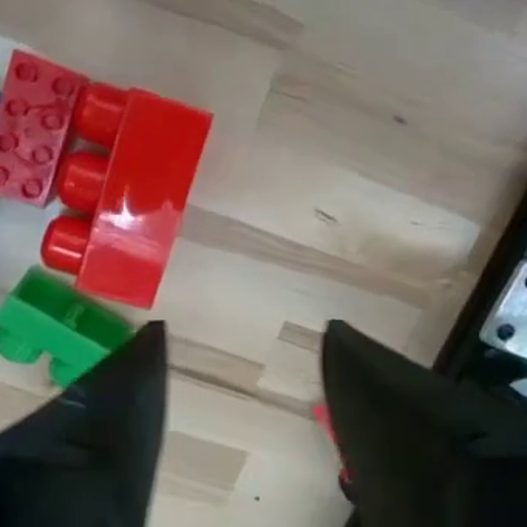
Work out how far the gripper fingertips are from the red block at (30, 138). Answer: ~16.4 cm
